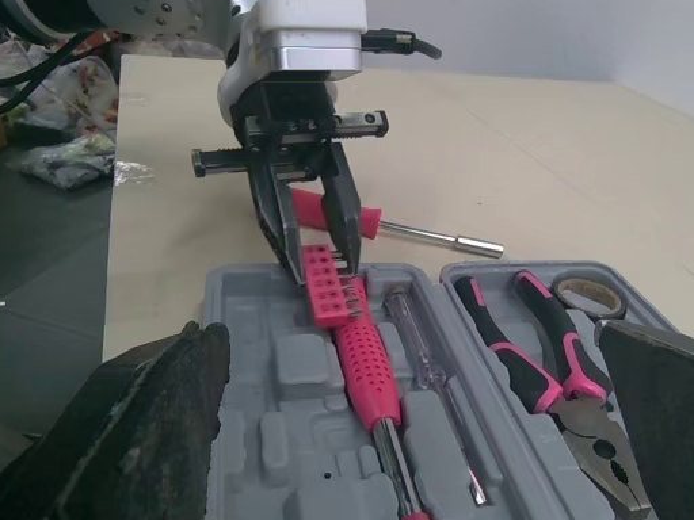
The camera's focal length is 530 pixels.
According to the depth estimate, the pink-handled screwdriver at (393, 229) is 37.3 cm from the camera.
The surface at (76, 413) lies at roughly 6.4 cm from the camera.
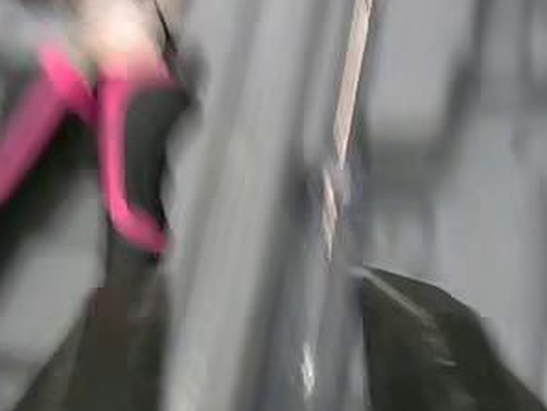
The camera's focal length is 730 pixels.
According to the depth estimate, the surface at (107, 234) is 15.5 cm from the camera.
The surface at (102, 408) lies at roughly 6.6 cm from the camera.
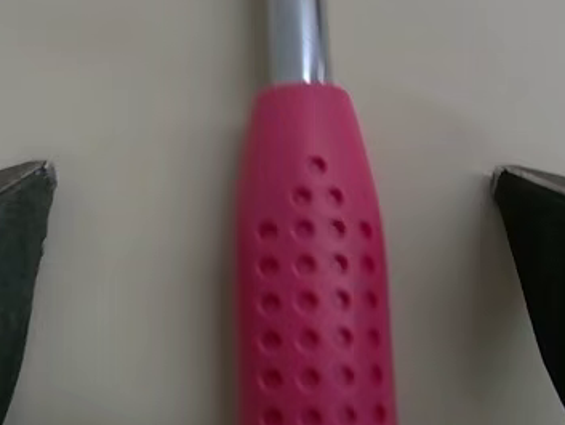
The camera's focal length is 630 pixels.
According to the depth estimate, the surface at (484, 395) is 9.3 cm from the camera.
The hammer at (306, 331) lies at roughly 7.9 cm from the camera.
